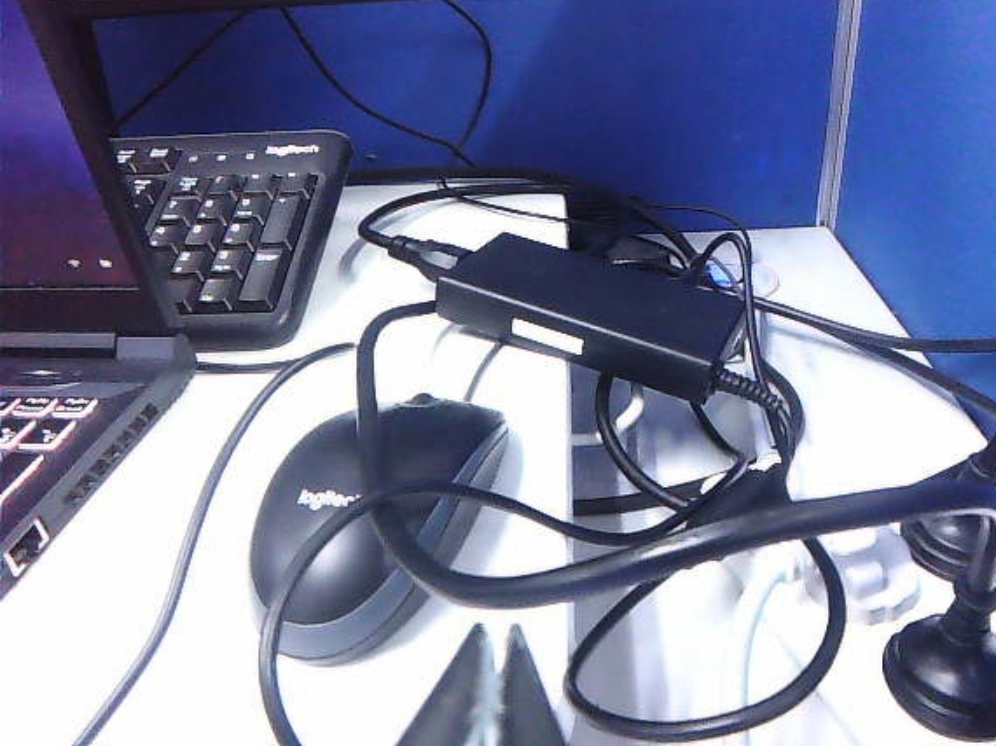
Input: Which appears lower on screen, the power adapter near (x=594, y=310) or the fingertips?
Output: the fingertips
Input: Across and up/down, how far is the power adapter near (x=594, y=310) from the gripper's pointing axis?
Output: 0.6 in right, 3.6 in down
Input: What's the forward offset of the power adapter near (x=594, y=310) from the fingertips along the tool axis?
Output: 9.1 in
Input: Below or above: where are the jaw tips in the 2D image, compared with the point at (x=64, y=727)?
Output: above
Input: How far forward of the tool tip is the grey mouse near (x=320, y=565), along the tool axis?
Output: 3.2 in
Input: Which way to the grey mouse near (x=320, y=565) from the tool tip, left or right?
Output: left
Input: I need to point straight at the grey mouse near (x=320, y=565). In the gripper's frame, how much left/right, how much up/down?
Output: 2.3 in left, 3.2 in down
